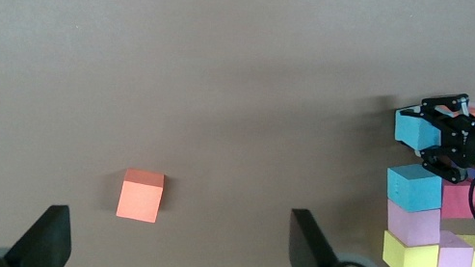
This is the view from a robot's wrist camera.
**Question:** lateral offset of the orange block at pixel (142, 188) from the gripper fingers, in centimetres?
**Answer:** Left: 8.8 cm

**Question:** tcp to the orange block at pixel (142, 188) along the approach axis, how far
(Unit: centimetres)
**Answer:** Roughly 40.7 cm

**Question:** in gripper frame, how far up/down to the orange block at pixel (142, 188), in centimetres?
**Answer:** Down: 13.2 cm

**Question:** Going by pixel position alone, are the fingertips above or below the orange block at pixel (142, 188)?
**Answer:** Below

